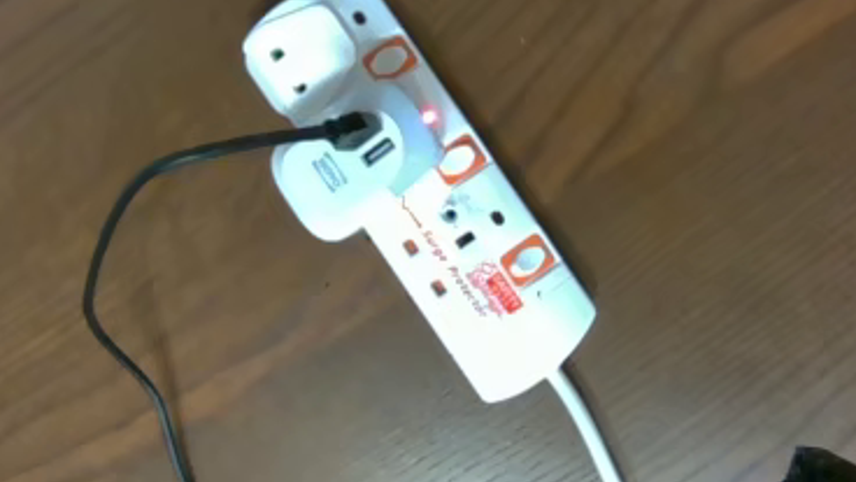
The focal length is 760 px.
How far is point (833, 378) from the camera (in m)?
0.338
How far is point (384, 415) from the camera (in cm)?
38.2
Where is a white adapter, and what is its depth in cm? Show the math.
Location: (410, 185)
Edges: (273, 10), (533, 386)
Size in pixels = sqrt((533 - 273)^2 + (386 - 10)^2) = 457 px
Actual size: about 20.6 cm
Distance from the camera = focal length * actual size / size in pixels = 760 * 20.6 / 457 = 34.3 cm
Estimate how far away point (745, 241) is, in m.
0.341
